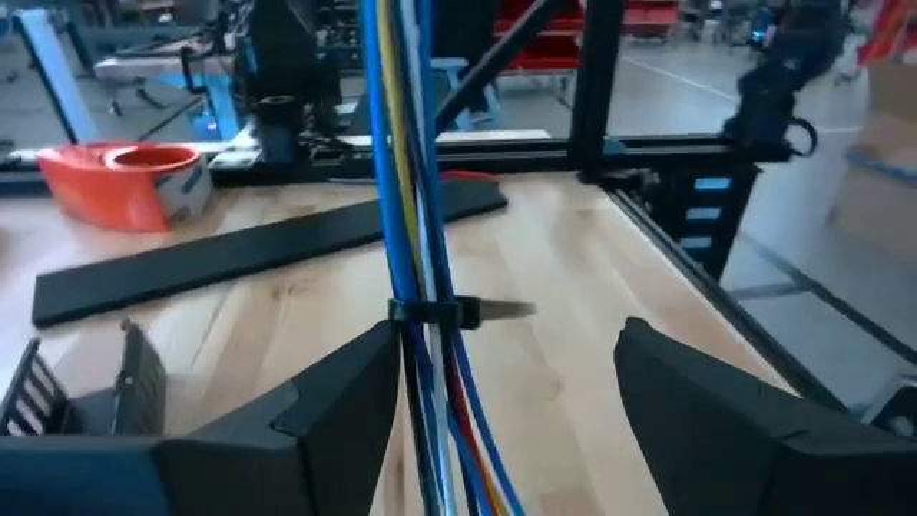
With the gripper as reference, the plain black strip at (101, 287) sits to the left.
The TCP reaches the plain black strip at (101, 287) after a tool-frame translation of 0.278 m to the left, 0.078 m down and 0.215 m forward.
